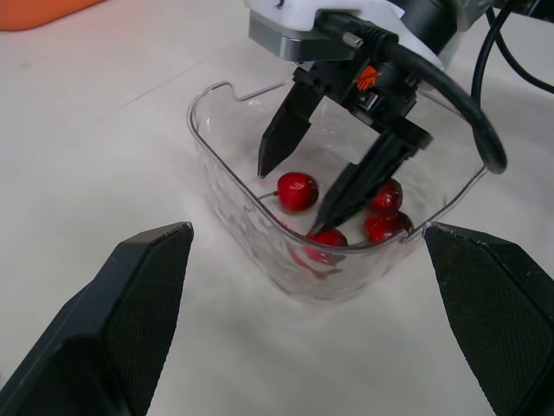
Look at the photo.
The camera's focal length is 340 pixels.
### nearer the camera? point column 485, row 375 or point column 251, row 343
Point column 485, row 375

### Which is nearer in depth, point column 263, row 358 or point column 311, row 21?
Point column 311, row 21

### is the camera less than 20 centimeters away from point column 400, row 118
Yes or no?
Yes

